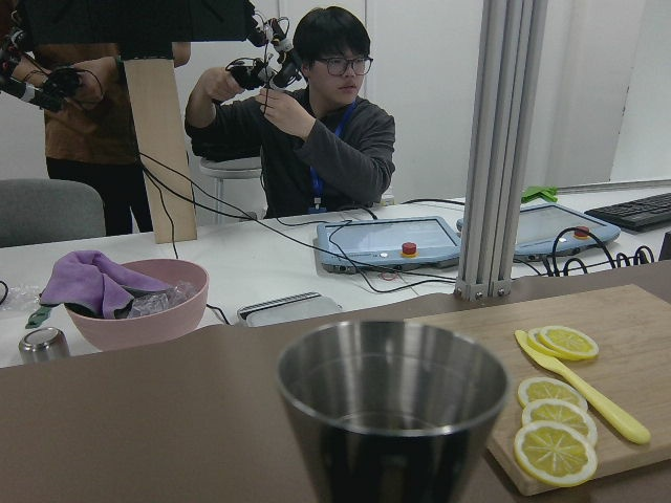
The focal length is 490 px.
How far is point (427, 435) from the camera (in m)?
0.15
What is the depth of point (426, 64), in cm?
248.0
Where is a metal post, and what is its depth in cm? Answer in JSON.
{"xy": [511, 36], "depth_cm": 50.8}
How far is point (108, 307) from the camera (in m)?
0.63
